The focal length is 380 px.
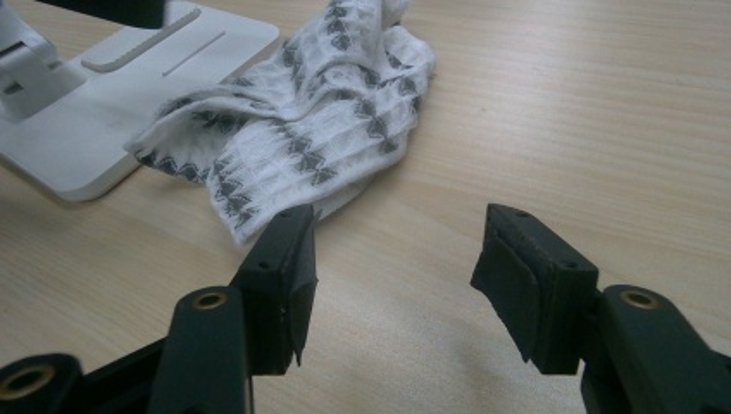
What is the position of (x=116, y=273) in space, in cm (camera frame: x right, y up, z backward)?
(-11.1, -3.0, -16.6)

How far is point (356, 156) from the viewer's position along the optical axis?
0.159 metres

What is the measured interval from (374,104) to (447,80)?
73mm

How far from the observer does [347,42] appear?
184 millimetres

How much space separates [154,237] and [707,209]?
0.780 ft

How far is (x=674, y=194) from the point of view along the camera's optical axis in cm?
15.4

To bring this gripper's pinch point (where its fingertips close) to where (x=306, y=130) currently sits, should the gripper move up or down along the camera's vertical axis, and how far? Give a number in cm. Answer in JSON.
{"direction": "up", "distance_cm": 4.0}

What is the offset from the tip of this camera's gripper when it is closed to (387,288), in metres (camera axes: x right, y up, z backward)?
(0.000, -0.025, -0.033)

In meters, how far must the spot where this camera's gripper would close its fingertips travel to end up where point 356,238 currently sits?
0.051

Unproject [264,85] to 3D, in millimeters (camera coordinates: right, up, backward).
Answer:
(-54, 66, -202)

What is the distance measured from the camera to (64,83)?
0.232 m

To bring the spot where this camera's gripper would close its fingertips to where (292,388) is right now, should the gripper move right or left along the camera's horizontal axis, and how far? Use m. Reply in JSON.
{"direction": "left", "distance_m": 0.034}

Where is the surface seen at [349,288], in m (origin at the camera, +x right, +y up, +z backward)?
(-0.006, -0.032, -0.147)

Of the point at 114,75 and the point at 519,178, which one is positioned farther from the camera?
the point at 114,75

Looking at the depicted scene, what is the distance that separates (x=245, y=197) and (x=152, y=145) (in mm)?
65

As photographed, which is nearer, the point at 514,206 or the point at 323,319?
the point at 323,319

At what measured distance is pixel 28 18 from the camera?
368 millimetres

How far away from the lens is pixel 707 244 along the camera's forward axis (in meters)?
0.140

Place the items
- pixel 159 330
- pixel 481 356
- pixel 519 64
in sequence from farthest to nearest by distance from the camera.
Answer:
pixel 519 64 → pixel 159 330 → pixel 481 356

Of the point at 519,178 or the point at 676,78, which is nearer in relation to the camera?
the point at 519,178

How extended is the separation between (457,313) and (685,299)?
7.8 cm

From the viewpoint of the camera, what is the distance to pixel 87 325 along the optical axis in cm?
15.3

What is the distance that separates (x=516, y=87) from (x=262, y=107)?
139 mm

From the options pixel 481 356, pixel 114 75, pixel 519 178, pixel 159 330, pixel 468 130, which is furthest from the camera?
pixel 114 75

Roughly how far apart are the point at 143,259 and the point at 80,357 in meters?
0.044

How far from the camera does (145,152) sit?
175 mm

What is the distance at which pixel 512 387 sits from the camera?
0.119 meters
